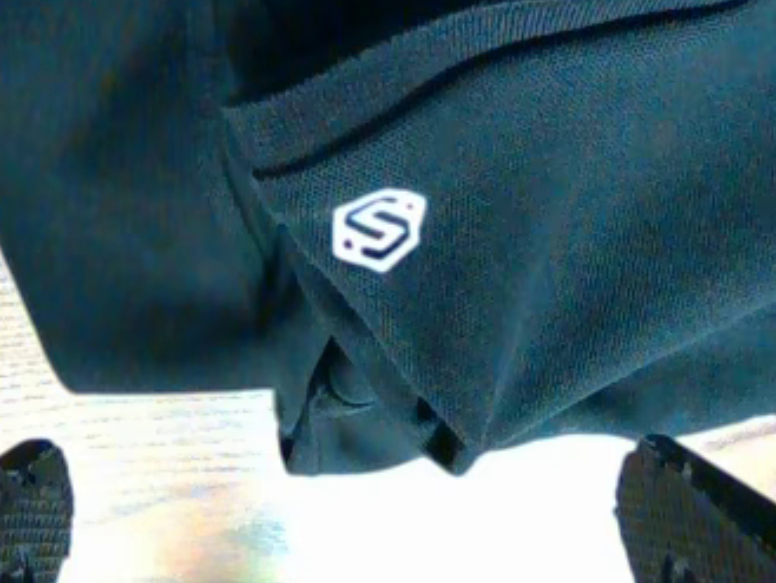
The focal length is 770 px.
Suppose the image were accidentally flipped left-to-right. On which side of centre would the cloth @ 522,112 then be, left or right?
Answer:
Left.
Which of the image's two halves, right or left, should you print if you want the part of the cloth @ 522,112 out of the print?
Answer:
Left.
